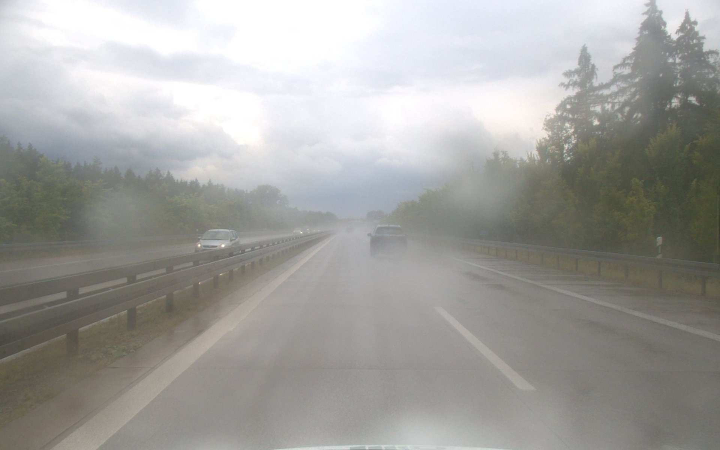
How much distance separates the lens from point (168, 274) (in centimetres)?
1044

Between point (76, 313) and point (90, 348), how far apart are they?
1.38 m

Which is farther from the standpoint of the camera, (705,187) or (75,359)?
(705,187)

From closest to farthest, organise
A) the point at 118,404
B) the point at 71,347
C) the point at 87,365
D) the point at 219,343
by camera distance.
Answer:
the point at 118,404, the point at 87,365, the point at 71,347, the point at 219,343

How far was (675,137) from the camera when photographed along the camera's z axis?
72.2 ft

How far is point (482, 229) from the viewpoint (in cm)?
4163

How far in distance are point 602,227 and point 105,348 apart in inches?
982

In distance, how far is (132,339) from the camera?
838 cm

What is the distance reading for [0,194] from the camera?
112ft

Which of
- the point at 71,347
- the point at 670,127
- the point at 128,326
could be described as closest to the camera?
the point at 71,347

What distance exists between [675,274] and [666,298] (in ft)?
2.26

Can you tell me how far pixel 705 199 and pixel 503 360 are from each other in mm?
16180

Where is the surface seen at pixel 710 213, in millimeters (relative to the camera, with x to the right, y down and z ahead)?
(11358, -237, 19983)

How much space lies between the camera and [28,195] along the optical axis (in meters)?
36.7

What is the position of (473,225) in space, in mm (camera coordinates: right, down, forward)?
(7403, 281, 41791)

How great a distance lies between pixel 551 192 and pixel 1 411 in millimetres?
32933

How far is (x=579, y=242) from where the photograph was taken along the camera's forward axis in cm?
3182

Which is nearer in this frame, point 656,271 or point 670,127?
point 656,271

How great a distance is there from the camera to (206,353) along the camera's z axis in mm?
7292

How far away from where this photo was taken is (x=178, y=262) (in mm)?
10492

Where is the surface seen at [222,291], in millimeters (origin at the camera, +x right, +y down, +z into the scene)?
(-3365, 1576, 14202)

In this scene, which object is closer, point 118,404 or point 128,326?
point 118,404

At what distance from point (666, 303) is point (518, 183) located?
25341mm
